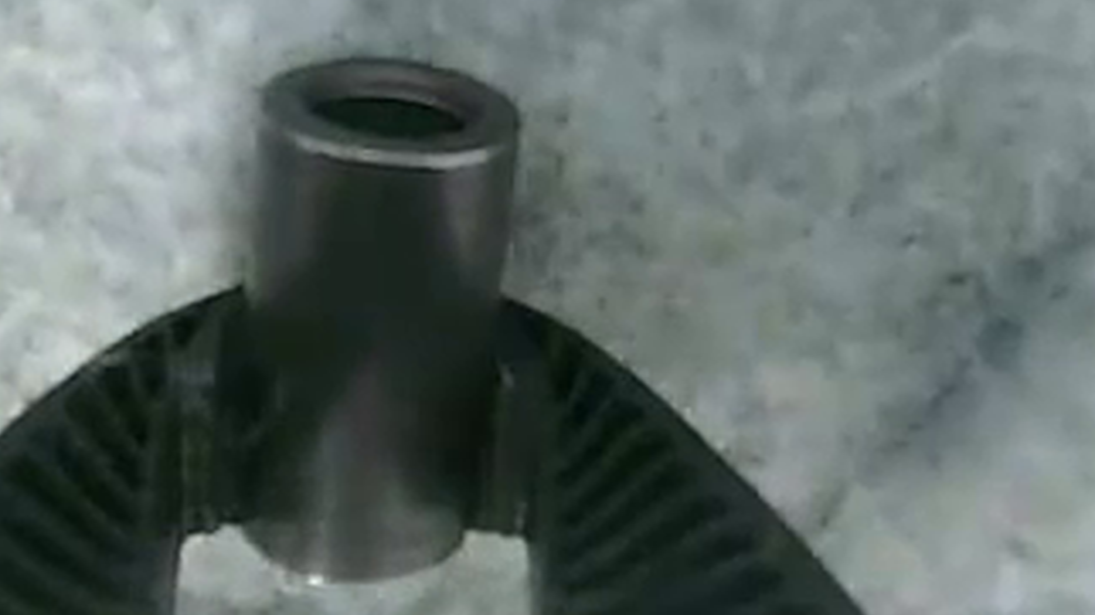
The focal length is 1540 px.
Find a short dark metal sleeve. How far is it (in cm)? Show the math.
Pixel: (375, 246)
Opposite edges: (361, 578), (389, 58)
Apparent size = sqrt((389 - 361)**2 + (578 - 58)**2) = 521 px
Real size ~ 3.7 cm
Distance = focal length * real size / apparent size = 1540 * 3.7 / 521 = 10.9 cm
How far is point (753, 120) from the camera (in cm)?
11.6
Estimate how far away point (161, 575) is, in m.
0.098
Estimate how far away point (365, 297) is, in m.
0.102
